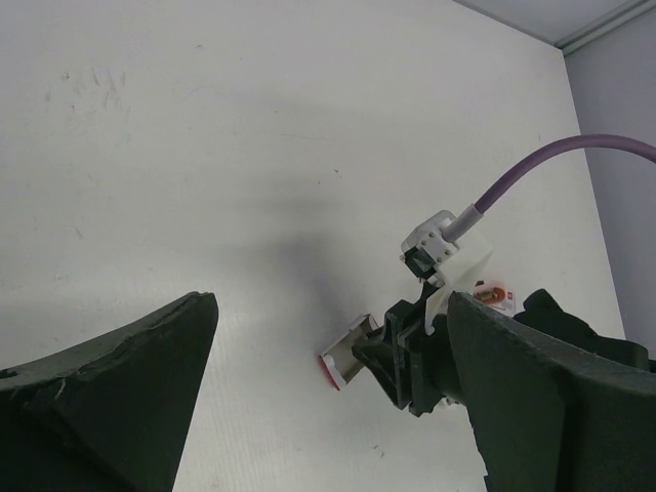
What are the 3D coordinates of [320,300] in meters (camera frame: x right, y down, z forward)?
(-0.008, 0.050, 0.394)

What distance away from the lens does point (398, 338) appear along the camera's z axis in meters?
0.290

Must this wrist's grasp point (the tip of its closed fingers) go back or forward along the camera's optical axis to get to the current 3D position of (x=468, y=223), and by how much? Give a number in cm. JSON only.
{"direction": "forward", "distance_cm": 8.4}

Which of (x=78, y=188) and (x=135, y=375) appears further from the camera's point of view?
(x=78, y=188)

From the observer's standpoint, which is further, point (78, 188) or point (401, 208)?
point (401, 208)

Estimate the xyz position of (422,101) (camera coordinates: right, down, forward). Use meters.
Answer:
(0.125, -0.196, 0.530)

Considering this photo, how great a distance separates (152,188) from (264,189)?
0.100 meters

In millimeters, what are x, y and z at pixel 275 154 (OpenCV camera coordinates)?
(-52, -94, 394)

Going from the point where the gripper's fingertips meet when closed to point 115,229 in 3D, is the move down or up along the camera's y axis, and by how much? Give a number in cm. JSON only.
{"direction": "up", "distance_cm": 3.4}

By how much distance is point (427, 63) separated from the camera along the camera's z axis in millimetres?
552

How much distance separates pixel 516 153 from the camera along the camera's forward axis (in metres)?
0.638

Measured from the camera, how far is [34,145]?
285mm

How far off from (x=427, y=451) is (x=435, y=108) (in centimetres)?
42.8

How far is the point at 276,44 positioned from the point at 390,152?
17.3 centimetres

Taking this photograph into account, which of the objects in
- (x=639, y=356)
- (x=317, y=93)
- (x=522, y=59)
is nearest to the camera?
(x=639, y=356)

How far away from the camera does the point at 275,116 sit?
0.401m

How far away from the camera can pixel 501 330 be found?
102mm

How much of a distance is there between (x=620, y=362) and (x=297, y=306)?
0.842 feet

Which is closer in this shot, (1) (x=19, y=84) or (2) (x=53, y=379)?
(2) (x=53, y=379)

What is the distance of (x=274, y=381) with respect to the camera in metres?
0.354

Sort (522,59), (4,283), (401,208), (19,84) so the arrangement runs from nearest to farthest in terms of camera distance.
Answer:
(4,283)
(19,84)
(401,208)
(522,59)

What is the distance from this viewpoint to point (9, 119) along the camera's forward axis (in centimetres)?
28.0

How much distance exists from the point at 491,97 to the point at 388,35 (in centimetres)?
21.2

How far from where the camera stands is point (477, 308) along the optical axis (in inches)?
4.78

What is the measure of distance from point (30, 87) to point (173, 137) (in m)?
0.102

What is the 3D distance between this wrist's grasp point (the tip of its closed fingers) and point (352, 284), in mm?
270

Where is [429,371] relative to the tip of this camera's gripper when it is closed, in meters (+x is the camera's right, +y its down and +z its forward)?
(0.074, 0.071, 0.145)
